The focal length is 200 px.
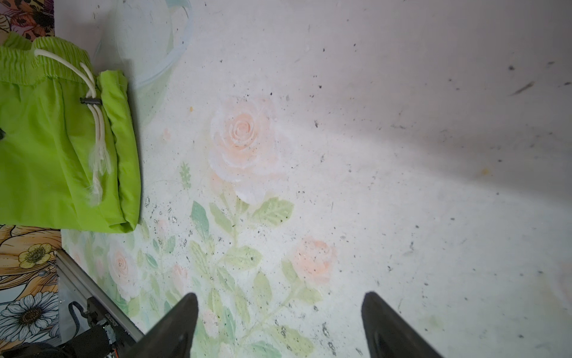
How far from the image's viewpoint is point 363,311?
0.299ft

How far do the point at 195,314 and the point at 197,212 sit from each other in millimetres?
206

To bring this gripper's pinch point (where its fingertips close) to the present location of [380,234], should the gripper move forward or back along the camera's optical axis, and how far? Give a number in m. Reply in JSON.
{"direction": "forward", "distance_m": 0.080}

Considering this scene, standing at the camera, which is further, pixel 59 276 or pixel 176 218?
pixel 59 276

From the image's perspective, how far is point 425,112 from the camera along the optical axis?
15.2cm

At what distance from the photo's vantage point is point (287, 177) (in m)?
0.21

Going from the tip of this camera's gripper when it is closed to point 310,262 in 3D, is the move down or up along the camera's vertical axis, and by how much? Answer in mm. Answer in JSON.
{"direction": "down", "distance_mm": 22}

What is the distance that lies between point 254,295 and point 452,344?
192mm

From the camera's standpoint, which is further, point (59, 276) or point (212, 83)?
point (59, 276)

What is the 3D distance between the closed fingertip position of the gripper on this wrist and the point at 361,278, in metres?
0.12

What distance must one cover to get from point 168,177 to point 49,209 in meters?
0.26

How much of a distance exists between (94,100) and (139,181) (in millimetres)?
127

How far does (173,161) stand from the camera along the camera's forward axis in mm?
292

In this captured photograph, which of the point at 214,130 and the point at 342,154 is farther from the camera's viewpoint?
the point at 214,130

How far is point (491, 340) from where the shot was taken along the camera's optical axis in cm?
14.7

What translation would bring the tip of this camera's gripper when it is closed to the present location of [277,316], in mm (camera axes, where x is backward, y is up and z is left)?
(-140, -89, 3)

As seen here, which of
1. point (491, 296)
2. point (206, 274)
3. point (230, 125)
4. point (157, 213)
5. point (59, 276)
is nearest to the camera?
point (491, 296)

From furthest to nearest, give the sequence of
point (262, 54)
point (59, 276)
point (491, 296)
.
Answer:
point (59, 276) → point (262, 54) → point (491, 296)

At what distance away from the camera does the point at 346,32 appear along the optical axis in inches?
6.73

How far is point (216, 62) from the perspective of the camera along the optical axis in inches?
9.37

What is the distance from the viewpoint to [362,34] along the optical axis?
166 mm

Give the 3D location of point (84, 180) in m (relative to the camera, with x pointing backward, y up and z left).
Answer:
(-0.326, 0.012, 0.321)

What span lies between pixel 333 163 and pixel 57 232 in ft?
2.45

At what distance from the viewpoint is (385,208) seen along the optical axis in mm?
171

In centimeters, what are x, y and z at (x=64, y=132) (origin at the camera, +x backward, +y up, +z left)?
(-30.2, 8.0, 32.8)

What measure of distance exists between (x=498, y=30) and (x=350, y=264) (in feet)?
0.62

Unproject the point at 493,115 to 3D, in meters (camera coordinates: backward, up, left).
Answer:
(-0.135, 0.046, -0.143)
